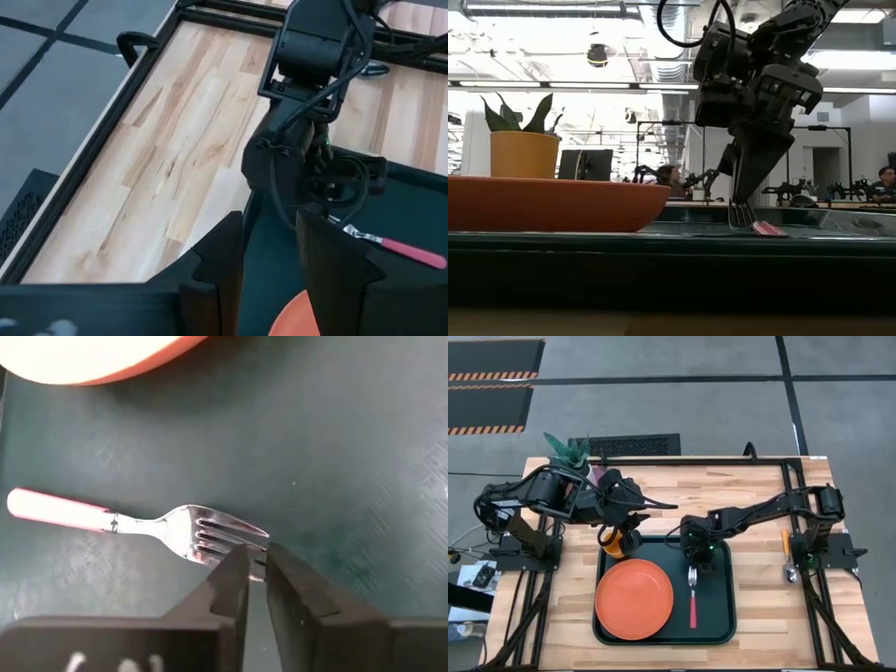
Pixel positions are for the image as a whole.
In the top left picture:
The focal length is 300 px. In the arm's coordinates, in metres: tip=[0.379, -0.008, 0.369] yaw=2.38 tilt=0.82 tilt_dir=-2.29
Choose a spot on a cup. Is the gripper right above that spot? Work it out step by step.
Cup: at (292, 313)
Spot straight below the gripper: (259, 301)
Offset right in the picture ≈ 0.043 m
Offset up in the picture ≈ -0.017 m
Picture right, in the arm's axes = (cos(yaw), sin(yaw)) = (cos(2.38), sin(2.38)) = (-0.724, 0.690)
Picture up, in the arm's axes = (-sin(yaw), cos(yaw)) = (-0.690, -0.724)
Move = offset right × picture right + offset up × picture up = 0.043 × (-0.724, 0.690) + (-0.017) × (-0.690, -0.724) = (-0.019, 0.042) m
Goal = tip + move = (0.379, -0.008) + (-0.019, 0.042) = (0.360, 0.034) m
Length of the move = √((-0.019)² + 0.042²) = 0.046 m
Lined up (within 0.02 m)? 0.046 ≥ 0.02, so no
